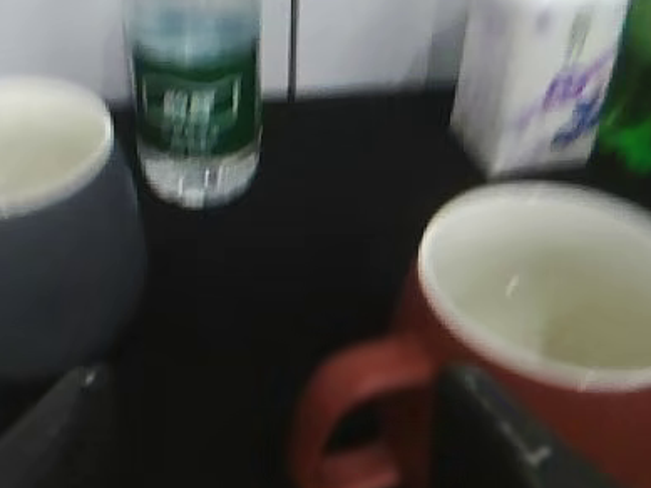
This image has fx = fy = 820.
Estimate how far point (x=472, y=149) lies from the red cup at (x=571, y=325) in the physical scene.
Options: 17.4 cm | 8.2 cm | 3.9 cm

17.4 cm

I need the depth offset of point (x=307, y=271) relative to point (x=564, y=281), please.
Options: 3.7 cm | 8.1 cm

8.1 cm

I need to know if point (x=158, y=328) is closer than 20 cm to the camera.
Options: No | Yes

No

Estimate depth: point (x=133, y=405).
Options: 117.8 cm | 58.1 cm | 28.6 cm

28.6 cm

